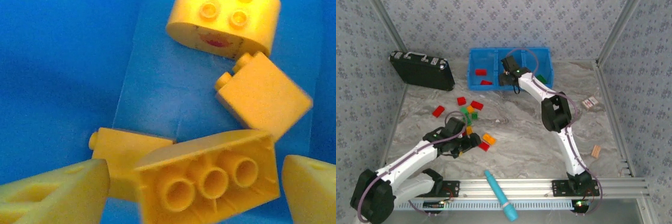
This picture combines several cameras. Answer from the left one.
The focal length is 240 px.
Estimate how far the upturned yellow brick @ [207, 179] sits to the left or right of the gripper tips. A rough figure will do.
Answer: Right 4 millimeters
